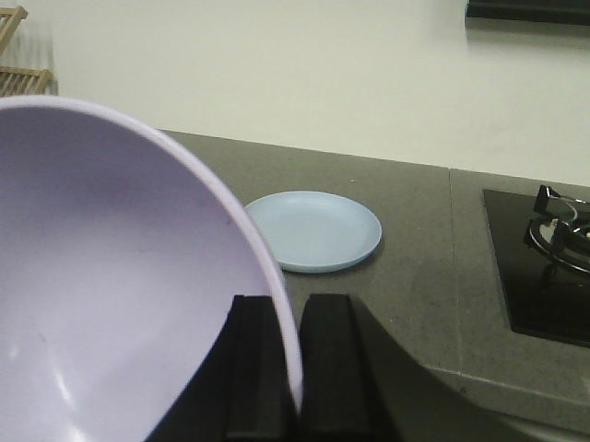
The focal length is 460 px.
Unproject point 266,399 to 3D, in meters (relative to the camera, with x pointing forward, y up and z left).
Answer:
(0.079, -0.033, 0.005)

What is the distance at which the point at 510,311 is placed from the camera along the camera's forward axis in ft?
1.873

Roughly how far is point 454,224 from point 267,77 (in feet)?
1.721

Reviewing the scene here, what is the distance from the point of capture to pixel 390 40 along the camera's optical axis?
92.7cm

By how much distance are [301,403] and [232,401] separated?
0.012 m

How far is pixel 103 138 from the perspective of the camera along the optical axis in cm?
13.3

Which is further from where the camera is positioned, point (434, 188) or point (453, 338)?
point (434, 188)

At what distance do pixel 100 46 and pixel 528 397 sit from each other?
3.652 feet

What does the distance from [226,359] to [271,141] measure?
3.342 ft

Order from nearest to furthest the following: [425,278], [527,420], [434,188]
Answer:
[527,420] → [425,278] → [434,188]

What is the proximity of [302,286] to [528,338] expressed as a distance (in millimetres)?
270

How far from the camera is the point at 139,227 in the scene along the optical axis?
0.165m

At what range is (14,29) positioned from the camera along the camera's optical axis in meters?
1.011

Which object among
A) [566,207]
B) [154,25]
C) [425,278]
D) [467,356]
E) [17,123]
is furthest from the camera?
[154,25]

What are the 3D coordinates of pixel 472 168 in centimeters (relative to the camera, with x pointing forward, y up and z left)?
(98.6, 8.0, -37.4)

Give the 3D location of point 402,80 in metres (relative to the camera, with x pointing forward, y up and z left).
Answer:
(0.952, 0.258, -0.217)

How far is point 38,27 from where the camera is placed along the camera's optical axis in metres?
1.137

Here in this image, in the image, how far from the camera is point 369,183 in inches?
35.43

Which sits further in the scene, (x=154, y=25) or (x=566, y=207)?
(x=154, y=25)

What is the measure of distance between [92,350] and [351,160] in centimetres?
87.4

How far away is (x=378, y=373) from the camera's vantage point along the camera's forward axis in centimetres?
7.9

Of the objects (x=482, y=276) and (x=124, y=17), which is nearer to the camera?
(x=482, y=276)

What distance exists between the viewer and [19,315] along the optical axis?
6.57 inches
